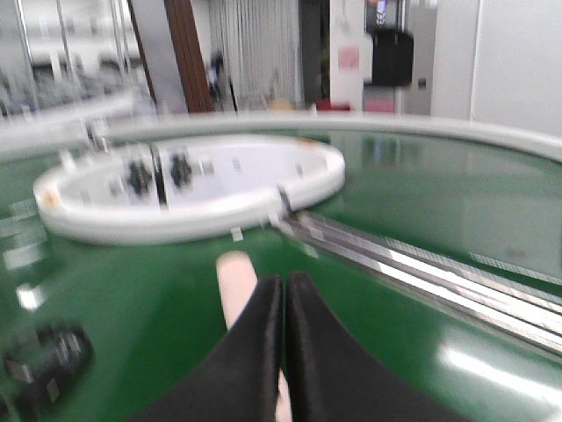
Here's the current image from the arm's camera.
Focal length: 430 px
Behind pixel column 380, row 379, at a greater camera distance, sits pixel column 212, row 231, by 60.9 cm.
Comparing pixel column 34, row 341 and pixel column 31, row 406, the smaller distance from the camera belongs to pixel column 31, row 406.
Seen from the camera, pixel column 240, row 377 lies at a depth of 7.0 cm.
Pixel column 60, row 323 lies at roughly 47.7 cm from the camera.
